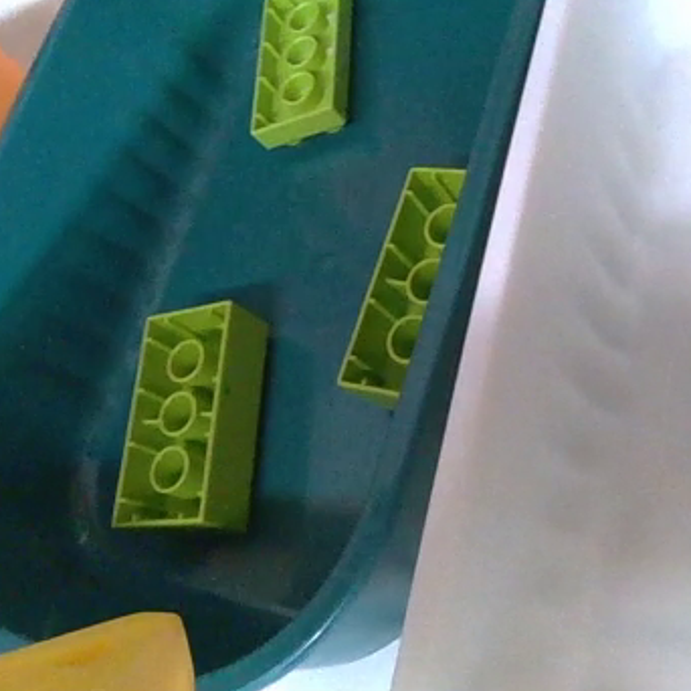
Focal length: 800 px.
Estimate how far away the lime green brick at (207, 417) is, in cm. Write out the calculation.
Actual size ≈ 3.7 cm
Opposite edges: (131, 409), (258, 423)
Size in the image = sqrt((258 - 131)^2 + (423 - 409)^2) = 128 px
Distance from the camera = focal length * actual size / size in the image = 800 * 3.7 / 128 = 23.1 cm
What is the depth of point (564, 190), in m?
0.17
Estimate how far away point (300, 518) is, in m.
0.22
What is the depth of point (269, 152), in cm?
27.7
